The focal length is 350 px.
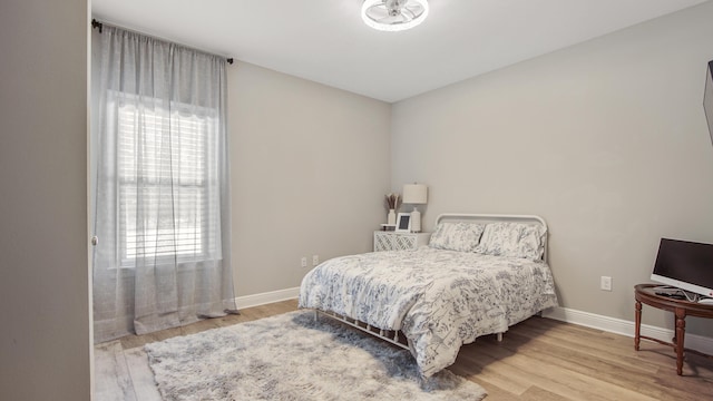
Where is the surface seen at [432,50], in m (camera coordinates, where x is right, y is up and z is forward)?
(0.75, 1.46, 3.39)

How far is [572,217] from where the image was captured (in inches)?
129

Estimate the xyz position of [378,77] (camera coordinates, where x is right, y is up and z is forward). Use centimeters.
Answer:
(26, 146, 411)

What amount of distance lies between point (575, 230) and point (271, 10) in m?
3.28

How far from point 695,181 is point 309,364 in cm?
315

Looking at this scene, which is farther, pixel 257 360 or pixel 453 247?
pixel 453 247

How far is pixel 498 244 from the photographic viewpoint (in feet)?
11.5

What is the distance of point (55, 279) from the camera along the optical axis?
928 mm

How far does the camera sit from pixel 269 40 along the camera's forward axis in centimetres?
320

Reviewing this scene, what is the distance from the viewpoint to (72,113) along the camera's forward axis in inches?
38.1

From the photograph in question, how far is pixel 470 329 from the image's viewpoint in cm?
233

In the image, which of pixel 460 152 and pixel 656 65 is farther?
pixel 460 152

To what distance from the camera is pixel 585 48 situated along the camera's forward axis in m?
3.21

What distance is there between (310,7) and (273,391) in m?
2.65

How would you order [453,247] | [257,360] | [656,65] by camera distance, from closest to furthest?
[257,360] < [656,65] < [453,247]

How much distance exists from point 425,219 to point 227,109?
2.76 m

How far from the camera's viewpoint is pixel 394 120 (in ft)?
16.7

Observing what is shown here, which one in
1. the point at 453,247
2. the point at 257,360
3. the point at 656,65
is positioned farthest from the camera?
the point at 453,247

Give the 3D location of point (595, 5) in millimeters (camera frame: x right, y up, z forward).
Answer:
(1805, 1477, 2619)

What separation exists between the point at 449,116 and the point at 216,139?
9.01 ft

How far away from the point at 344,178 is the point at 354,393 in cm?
299

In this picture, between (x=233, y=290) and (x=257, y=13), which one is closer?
(x=257, y=13)

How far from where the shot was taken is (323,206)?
173 inches
